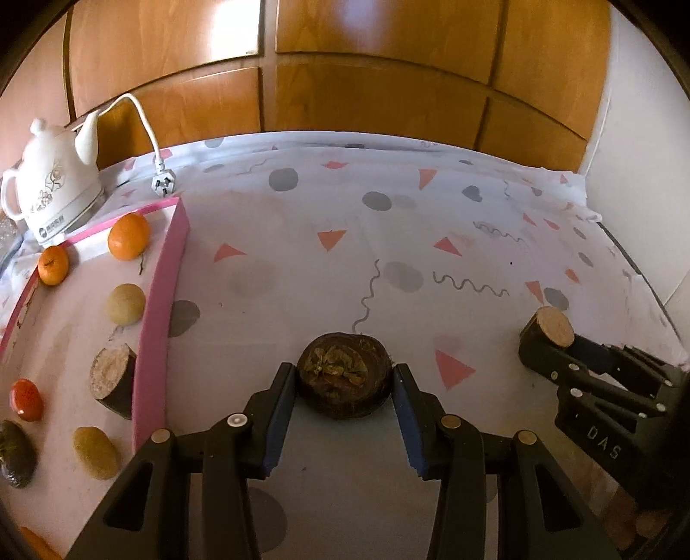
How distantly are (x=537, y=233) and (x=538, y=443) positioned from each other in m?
0.310

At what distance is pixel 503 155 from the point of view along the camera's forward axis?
16.22 inches

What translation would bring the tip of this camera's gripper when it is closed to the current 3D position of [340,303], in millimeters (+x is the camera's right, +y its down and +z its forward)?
(-1, -32, 33)

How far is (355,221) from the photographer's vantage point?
23.1 centimetres

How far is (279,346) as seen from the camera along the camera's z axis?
0.138 metres

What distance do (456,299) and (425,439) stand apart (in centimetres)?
12.7

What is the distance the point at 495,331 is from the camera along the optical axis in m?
0.159

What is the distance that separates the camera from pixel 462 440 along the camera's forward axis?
0.066 metres

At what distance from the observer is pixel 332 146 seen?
359 mm

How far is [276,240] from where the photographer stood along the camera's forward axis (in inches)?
7.88

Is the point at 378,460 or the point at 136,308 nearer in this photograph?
the point at 378,460

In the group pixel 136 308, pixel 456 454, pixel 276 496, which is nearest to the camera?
pixel 456 454

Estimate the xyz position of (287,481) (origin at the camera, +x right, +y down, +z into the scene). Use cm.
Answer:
(-2.3, 7.7, 9.2)

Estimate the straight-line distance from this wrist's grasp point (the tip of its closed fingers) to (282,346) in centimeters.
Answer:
3.4

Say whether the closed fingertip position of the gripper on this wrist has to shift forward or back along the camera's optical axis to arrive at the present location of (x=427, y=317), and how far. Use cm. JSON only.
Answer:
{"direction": "forward", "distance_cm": 3.3}

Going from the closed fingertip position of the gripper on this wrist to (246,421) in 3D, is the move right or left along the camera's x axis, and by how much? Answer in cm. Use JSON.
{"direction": "left", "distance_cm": 3.1}

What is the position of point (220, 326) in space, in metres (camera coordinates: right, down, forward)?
(-0.071, 0.015, 0.142)

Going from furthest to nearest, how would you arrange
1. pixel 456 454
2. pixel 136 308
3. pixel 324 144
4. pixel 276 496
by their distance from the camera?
pixel 324 144 > pixel 136 308 > pixel 276 496 > pixel 456 454

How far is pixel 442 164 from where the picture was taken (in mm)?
354

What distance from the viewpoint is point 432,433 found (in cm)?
7.3

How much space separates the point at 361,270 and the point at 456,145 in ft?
1.301

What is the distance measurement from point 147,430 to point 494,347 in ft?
0.637

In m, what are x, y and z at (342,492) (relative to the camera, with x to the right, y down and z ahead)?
(0.000, 0.082, 0.091)

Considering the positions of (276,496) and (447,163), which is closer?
(276,496)

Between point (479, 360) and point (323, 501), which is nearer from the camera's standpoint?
point (323, 501)

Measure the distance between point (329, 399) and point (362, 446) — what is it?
28 mm

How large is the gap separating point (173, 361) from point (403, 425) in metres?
0.121
